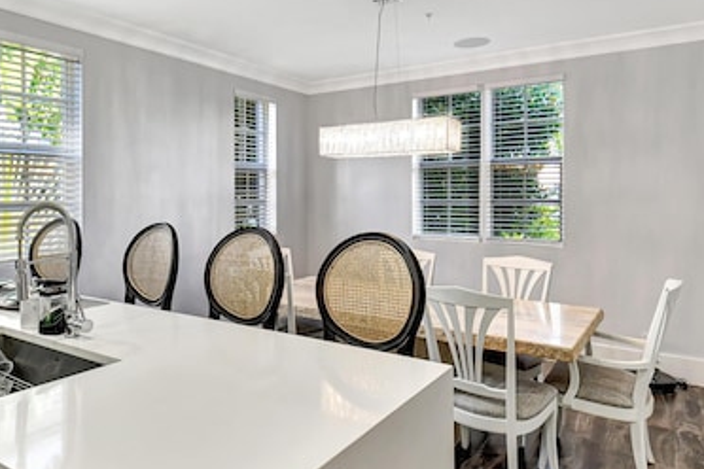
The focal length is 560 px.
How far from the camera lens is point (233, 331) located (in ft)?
5.82

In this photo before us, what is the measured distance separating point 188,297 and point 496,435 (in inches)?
98.8

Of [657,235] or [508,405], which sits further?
[657,235]

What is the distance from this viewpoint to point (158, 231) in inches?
104

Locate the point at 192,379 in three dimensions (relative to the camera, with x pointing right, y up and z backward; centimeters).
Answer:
(-38, -34, -132)

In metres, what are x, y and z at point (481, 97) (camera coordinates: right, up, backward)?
(1.13, 1.24, -5.05)

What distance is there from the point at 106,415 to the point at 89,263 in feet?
9.47

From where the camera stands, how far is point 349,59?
4.95 meters

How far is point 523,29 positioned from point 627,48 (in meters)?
0.90

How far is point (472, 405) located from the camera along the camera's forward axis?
2692 mm

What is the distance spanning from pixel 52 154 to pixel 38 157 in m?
0.09

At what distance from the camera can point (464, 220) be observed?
5.25 metres

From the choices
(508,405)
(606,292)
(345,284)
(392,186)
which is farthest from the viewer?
(392,186)

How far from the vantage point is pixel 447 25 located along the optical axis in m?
4.02

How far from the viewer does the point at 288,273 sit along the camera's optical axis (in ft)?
10.9

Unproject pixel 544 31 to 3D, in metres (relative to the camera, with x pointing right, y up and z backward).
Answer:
(1.40, 1.53, -4.24)

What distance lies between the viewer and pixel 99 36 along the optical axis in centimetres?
367

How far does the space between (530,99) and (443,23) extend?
1311 millimetres

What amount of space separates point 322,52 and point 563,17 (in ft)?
6.07

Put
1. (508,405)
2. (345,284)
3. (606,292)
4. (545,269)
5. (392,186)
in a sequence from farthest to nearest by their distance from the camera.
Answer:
(392,186) > (606,292) > (545,269) > (508,405) > (345,284)

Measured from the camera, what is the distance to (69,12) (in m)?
3.38

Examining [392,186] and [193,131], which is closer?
[193,131]

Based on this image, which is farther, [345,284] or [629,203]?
[629,203]
